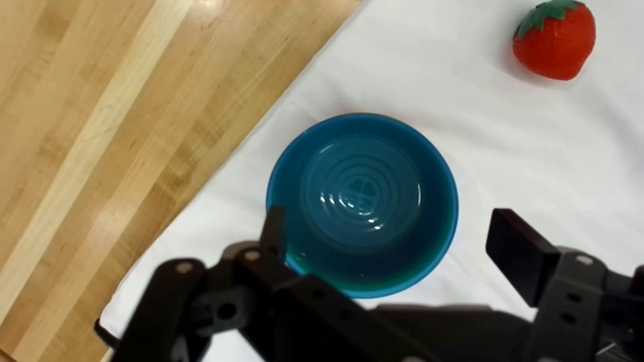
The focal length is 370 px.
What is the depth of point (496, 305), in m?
0.298
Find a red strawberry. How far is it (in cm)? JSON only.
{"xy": [558, 46], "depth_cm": 22.9}
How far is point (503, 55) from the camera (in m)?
0.267
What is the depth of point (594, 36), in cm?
23.2
